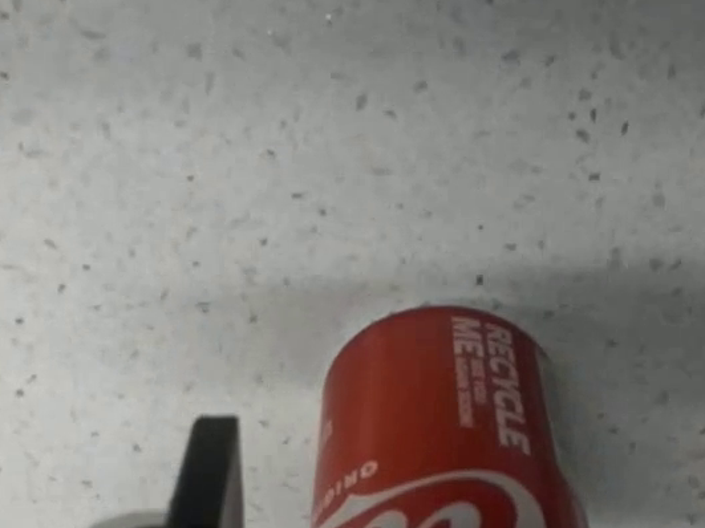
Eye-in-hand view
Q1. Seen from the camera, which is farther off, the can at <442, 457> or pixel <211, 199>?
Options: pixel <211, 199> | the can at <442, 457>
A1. pixel <211, 199>

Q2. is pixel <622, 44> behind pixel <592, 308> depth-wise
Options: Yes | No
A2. No

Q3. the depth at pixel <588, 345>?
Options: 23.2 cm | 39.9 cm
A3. 23.2 cm

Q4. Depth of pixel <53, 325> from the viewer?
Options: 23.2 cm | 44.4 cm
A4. 23.2 cm

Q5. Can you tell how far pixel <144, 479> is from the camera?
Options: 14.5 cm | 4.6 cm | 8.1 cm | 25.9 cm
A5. 25.9 cm

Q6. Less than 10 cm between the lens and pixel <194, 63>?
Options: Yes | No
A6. No

